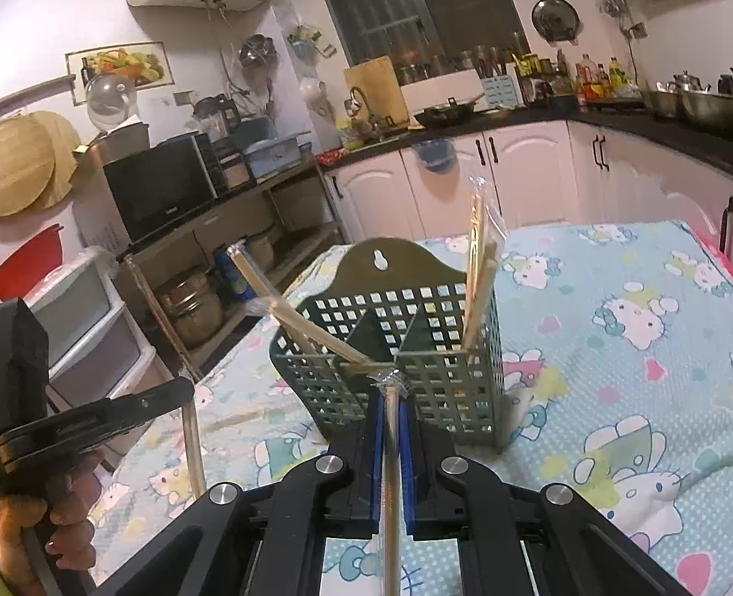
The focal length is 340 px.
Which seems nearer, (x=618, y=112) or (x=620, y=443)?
(x=620, y=443)

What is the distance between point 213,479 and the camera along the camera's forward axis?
30.3 cm

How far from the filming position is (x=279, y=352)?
11.04 inches

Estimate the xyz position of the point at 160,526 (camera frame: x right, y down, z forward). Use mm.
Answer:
(-232, 242, 256)

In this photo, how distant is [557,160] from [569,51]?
86.6cm

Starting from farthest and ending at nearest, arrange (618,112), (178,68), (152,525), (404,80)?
1. (404,80)
2. (178,68)
3. (618,112)
4. (152,525)

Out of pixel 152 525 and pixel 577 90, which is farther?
pixel 577 90

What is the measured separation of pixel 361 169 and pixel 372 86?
0.69 metres

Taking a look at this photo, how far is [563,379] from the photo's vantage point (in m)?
0.27

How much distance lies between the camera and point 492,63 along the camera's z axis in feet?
5.19

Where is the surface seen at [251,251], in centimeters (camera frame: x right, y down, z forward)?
(-45.1, -18.3, 126.8)

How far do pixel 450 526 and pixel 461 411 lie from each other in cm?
18.3

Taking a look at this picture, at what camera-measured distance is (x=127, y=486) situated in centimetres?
31.6

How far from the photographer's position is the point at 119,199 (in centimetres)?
73.7

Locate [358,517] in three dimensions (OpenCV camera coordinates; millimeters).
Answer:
(-2, 46, 60)

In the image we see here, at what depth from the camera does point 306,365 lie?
271mm

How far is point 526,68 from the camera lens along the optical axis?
146.0 cm

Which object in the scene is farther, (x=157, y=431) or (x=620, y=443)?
(x=157, y=431)

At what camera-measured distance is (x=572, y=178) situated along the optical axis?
1317 millimetres

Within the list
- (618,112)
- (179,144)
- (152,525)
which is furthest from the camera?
(179,144)

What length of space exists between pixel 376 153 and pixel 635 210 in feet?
3.96

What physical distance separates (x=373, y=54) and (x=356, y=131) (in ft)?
2.14

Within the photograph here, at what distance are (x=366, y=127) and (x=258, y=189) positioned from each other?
3.097 ft
